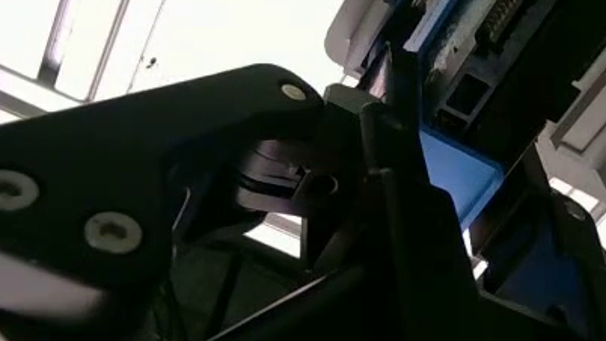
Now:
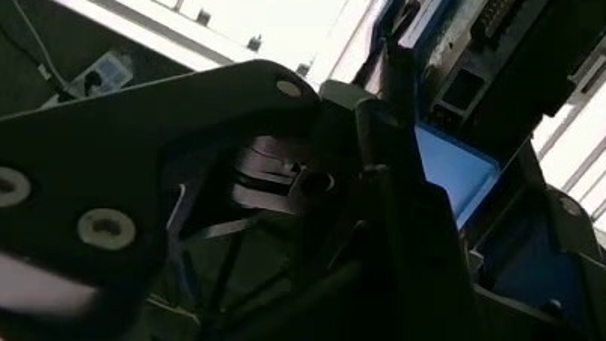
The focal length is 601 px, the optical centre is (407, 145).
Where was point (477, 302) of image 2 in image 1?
on the gripper
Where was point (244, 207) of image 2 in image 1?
on the gripper
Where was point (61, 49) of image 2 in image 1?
hidden
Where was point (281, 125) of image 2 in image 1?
on the gripper
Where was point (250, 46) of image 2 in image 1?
hidden
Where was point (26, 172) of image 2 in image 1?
on the gripper
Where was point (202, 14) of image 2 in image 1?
hidden
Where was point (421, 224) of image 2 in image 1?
on the gripper
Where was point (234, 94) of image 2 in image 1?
on the gripper
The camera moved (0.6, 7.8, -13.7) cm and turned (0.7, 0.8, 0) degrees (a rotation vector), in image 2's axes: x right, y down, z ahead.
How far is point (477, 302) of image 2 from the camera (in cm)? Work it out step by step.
Same point in image 1: it moves with the camera, so can't triangulate
Estimated depth: about 7.8 cm
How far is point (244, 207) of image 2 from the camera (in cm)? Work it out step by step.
Same point in image 1: it moves with the camera, so can't triangulate
Estimated depth: about 10.5 cm
